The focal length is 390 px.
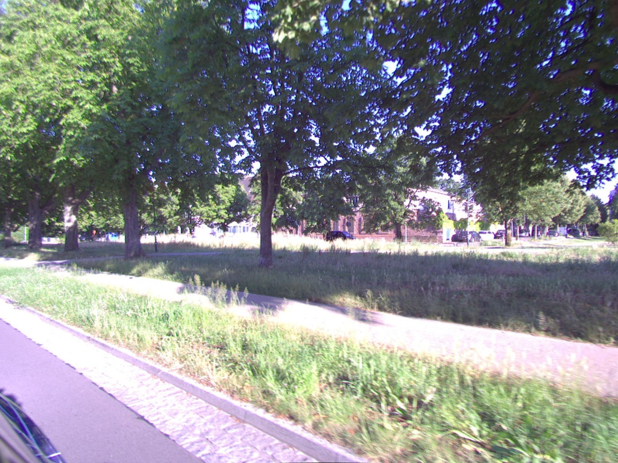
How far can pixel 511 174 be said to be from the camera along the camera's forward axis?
31.5ft

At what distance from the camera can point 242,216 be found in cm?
5263

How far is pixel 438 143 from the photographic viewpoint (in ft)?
26.7

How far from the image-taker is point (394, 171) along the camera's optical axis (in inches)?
478

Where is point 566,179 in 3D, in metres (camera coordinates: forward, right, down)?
(10.28, 7.10, -1.39)

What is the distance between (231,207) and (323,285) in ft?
166

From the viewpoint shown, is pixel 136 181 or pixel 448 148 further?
pixel 136 181

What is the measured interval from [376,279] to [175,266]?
8554mm

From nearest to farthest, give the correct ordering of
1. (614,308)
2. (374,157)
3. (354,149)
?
(614,308) < (354,149) < (374,157)

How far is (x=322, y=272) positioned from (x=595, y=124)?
708cm

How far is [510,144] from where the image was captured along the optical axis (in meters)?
8.05

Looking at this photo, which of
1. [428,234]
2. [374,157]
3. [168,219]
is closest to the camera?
[374,157]

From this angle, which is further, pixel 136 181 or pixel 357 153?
pixel 136 181

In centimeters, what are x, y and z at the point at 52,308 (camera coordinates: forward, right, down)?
(787, -505, 148)

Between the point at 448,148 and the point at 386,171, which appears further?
the point at 386,171

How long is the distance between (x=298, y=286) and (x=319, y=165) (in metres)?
5.13

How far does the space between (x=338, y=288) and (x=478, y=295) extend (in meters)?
2.71

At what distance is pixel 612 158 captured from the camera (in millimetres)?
9251

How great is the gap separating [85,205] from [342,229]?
116 feet

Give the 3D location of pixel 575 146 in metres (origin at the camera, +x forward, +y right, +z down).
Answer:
(8.18, 5.85, -1.83)

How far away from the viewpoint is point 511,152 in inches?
361

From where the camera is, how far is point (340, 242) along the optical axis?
27698mm

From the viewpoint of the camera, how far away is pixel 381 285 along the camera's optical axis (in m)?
8.44
